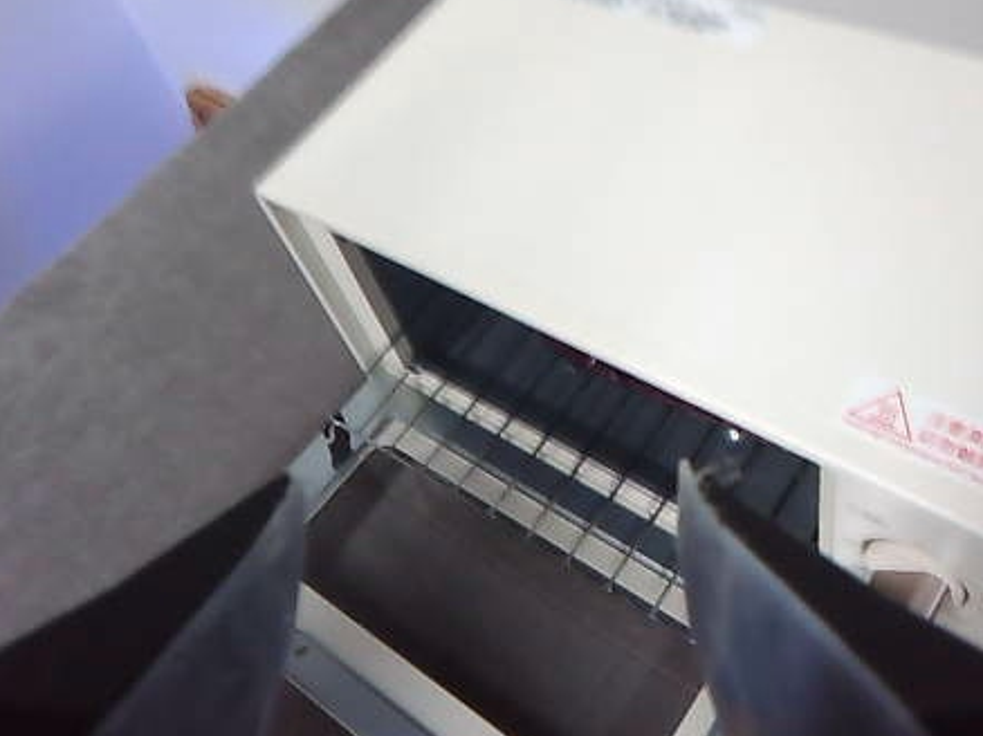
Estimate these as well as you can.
Tell me which way, left or right, the TCP should go for the oven at (775, 241).
=> Right
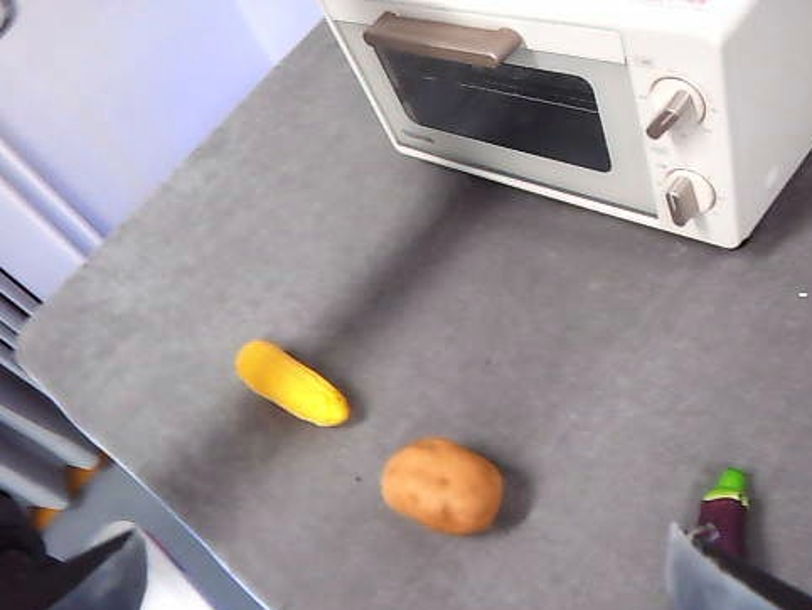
Tell me which way, left or right, the TCP should go for the long glossy purple eggplant at (723, 524).
=> Right
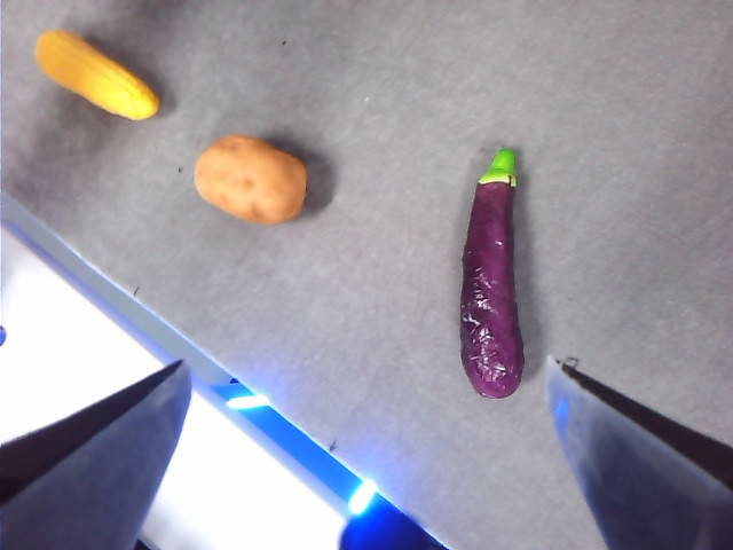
Tell me which way, left or right, the TCP should go for the eggplant at (491, 281).
=> Right
